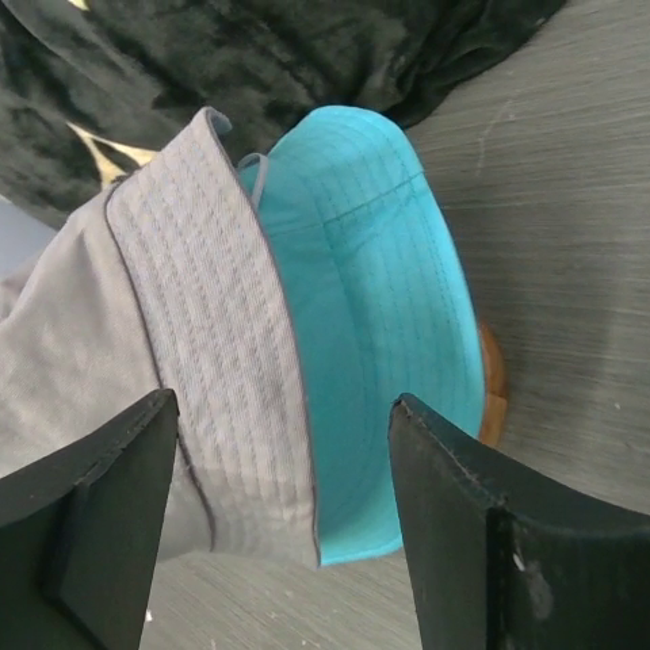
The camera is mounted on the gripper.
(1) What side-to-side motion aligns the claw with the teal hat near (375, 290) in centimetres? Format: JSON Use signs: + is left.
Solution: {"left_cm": -3.7}
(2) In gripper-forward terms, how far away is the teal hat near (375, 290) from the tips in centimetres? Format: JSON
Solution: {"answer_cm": 7.8}
